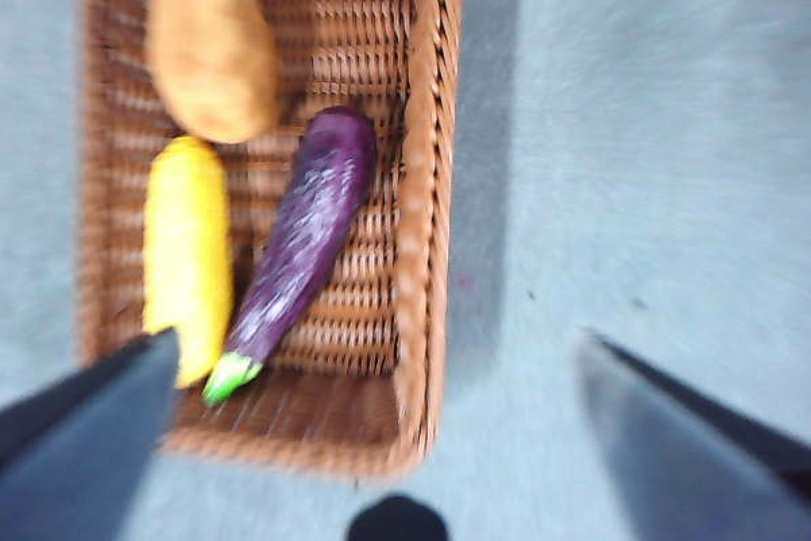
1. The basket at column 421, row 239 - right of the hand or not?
yes
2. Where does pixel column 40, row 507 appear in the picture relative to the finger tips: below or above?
below
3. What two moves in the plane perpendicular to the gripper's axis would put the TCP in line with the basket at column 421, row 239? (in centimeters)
right 1.5 cm / down 3.3 cm
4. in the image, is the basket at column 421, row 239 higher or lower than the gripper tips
higher
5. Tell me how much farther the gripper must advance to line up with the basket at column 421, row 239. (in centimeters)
13.6 cm
